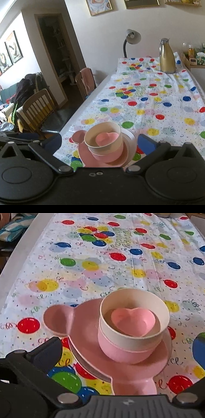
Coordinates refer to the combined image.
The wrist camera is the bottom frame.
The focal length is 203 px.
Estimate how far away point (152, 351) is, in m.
0.34
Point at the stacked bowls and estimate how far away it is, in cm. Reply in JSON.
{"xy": [134, 326], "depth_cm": 35.0}
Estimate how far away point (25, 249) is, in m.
0.56
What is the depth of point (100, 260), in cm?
59.3
